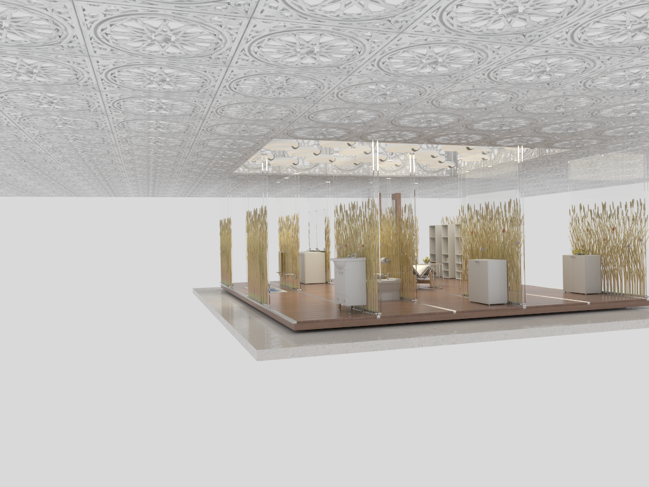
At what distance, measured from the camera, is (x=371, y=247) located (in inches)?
324

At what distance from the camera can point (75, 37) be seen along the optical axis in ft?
14.9

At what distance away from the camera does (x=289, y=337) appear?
7473mm

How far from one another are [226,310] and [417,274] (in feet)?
13.7

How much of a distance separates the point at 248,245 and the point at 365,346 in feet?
15.0

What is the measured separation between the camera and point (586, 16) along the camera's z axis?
4.34 metres

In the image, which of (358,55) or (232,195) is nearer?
(358,55)

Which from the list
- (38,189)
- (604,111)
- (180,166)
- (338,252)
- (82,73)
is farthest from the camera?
(38,189)

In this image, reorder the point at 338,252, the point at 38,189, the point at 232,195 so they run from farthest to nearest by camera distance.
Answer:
the point at 232,195, the point at 38,189, the point at 338,252

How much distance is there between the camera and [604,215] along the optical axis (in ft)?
34.3

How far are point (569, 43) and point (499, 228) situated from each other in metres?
4.78

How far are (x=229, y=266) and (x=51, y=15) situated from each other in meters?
9.86

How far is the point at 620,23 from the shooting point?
14.7ft

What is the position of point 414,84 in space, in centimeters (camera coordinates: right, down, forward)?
(98, -174, 613)

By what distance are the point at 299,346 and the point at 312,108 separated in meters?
2.99

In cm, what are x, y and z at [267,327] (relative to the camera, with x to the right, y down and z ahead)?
(-85, 125, 834)

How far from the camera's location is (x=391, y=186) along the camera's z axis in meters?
10.5

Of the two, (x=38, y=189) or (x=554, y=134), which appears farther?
(x=38, y=189)

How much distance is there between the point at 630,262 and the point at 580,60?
5.77m

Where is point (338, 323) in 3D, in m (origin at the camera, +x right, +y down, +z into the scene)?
(0.19, 1.12, 7.90)

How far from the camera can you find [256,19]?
4254 mm

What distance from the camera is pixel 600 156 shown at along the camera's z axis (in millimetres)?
10523

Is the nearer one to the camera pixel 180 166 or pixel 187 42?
pixel 187 42
